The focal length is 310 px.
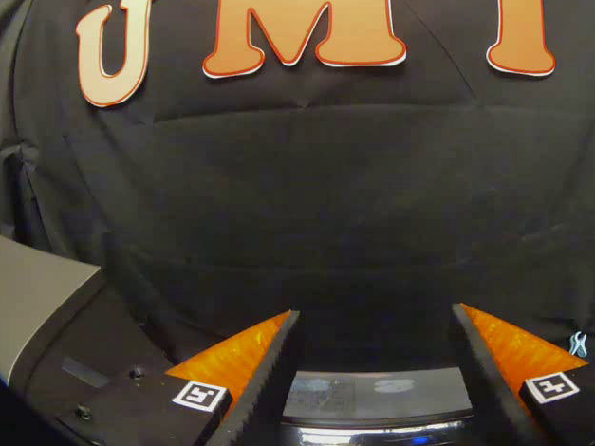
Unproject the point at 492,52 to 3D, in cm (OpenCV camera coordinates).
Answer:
(33.1, -34.7, 37.8)

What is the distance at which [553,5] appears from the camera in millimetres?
273

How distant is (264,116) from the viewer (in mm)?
537

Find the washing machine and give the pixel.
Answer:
(375,418)

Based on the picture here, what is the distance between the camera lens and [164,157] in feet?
2.06

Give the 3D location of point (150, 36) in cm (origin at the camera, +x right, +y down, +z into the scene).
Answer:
(-37.2, -44.2, 49.9)

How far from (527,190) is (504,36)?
36.2 centimetres

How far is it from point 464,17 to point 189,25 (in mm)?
546

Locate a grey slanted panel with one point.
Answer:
[9, 295]

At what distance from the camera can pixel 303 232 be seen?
0.63 metres

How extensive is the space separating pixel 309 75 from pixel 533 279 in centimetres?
74.0

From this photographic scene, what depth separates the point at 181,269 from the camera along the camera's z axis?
0.76 meters

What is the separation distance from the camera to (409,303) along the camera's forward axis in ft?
2.19

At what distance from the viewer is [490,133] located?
45.4 cm

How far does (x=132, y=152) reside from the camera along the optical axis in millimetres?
644

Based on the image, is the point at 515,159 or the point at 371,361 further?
the point at 371,361

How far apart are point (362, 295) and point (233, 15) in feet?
2.42

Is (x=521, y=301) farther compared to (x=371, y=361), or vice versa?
(x=371, y=361)

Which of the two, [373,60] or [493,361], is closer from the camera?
[493,361]
